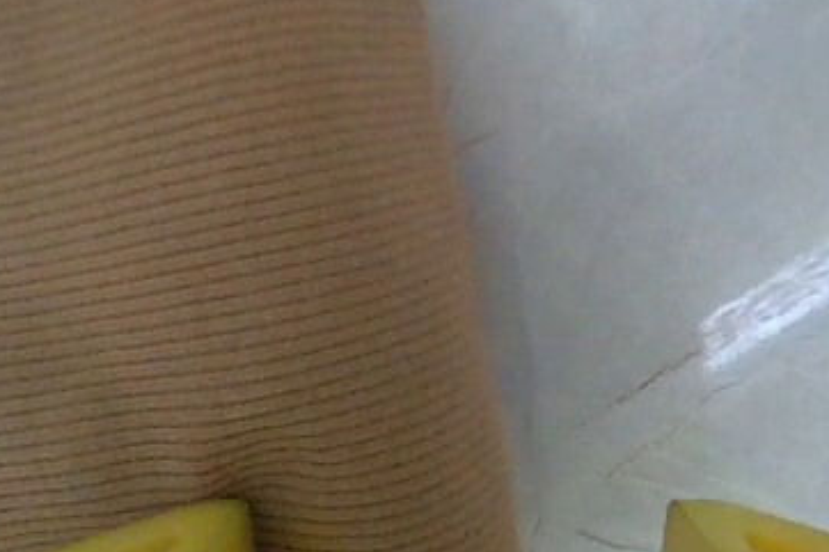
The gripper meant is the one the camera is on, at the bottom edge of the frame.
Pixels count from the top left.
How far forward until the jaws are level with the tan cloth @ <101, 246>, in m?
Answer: 0.016 m
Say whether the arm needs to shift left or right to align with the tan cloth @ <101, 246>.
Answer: Left
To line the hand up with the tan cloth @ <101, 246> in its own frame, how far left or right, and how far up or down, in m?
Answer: Left by 0.038 m; up by 0.027 m
